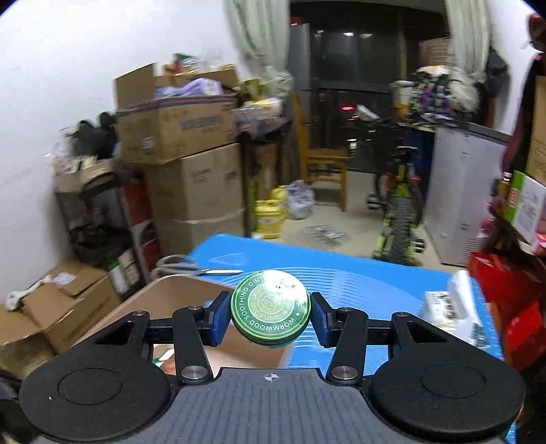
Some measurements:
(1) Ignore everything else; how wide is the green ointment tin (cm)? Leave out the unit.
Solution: 3.7
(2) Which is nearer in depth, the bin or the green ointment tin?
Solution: green ointment tin
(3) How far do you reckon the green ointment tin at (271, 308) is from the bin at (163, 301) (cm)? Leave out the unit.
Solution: 25.8
